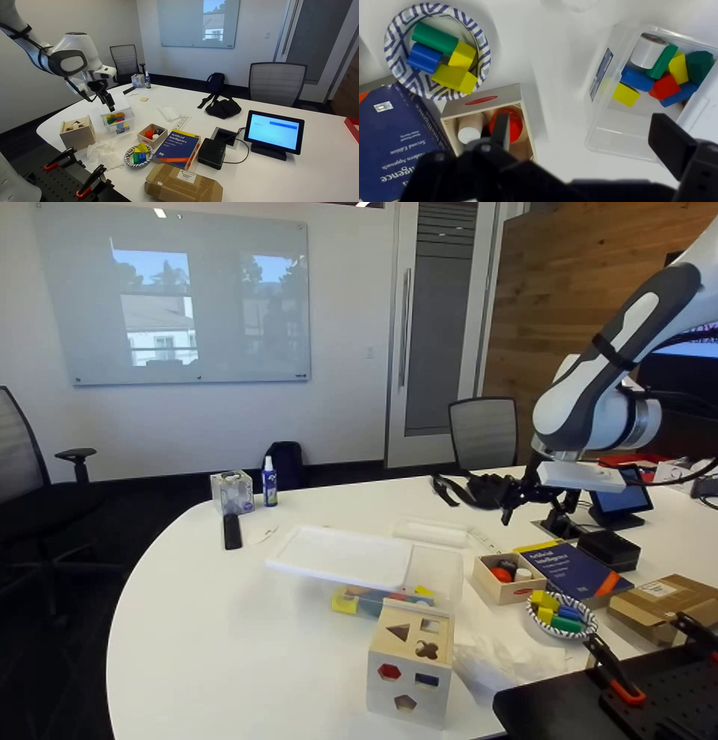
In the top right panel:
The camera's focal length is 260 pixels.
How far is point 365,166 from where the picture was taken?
~0.422 m.
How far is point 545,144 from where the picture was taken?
~0.525 m.
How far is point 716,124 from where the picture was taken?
~0.369 m.
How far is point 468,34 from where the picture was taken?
~0.391 m.
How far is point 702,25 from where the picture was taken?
~0.437 m.
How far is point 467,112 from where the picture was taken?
~0.394 m.
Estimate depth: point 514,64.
~0.429 m.
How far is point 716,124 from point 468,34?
~0.379 m.
